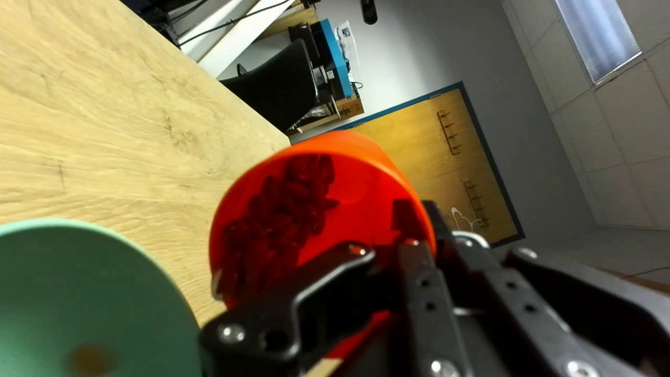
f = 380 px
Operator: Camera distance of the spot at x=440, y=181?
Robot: 375.0cm
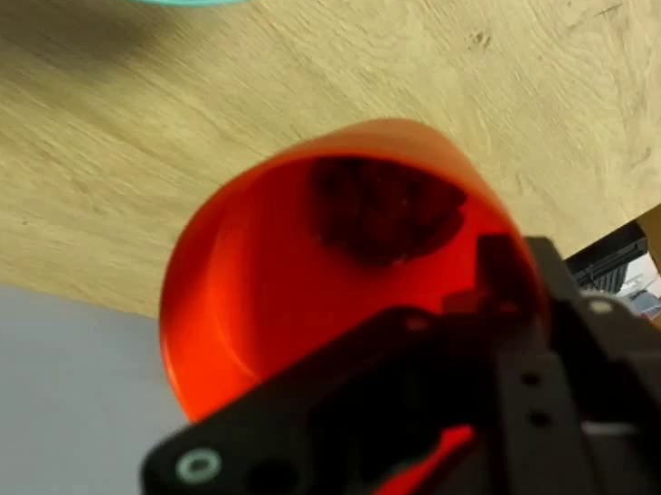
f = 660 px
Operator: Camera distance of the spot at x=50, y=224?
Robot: 40.8cm
